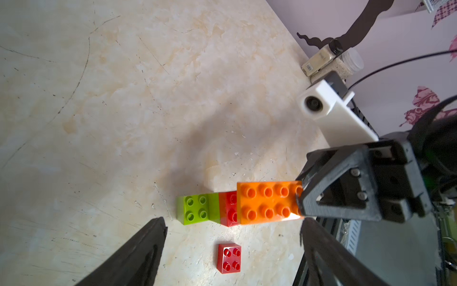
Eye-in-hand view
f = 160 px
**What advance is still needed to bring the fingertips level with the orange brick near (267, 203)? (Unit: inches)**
1.4 in

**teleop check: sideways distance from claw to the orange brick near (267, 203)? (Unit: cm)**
3.2 cm right

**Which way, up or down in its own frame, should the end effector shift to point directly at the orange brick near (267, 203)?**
down

